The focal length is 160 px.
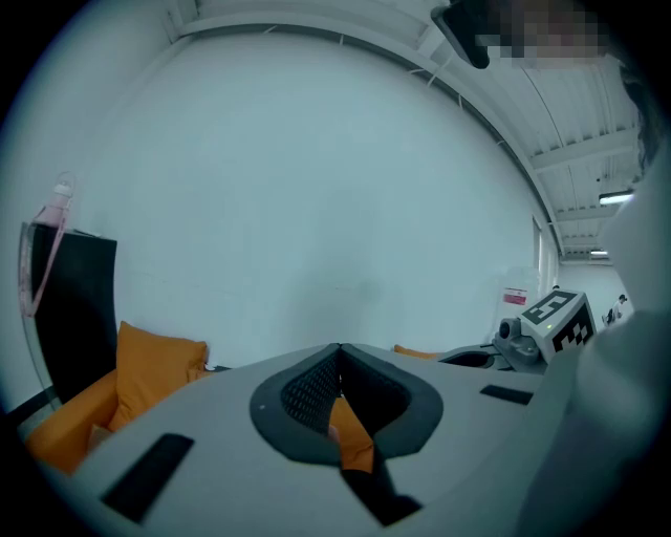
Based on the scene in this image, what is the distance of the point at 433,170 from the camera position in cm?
69.5

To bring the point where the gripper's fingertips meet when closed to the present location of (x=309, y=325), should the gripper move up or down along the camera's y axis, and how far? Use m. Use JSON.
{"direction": "down", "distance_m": 0.156}

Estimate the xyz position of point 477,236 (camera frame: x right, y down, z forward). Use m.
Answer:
(0.893, -0.199, 0.794)

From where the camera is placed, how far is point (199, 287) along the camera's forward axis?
448mm

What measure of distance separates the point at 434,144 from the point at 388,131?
33.7cm

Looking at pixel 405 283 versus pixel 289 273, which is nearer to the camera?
pixel 289 273

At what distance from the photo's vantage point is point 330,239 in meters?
0.564

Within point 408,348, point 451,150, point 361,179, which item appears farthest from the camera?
point 451,150

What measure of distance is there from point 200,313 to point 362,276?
0.610 metres

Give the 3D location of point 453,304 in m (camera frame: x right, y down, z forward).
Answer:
(0.637, 0.200, 0.733)

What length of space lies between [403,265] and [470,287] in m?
0.544

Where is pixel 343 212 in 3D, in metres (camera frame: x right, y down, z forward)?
(0.027, -0.209, 0.575)

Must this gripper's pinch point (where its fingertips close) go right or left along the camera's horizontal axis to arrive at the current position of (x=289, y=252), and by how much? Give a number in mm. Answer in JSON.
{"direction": "left", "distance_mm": 166}

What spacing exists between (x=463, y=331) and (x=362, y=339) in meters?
0.701

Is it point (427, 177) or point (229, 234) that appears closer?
point (229, 234)

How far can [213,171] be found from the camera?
443mm

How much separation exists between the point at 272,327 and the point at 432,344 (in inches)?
30.25

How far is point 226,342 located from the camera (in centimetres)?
47.3

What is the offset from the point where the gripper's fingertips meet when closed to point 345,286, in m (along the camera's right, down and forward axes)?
(0.027, 0.017, 0.469)

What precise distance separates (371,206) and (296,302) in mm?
470

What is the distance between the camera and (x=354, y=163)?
0.584 m

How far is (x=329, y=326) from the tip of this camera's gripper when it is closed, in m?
0.486

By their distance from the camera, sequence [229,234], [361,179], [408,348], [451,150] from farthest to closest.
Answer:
[451,150] → [408,348] → [361,179] → [229,234]

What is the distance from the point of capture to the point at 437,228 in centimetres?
69.6

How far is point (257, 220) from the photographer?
0.497 metres

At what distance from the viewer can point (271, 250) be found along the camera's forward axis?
0.511 metres
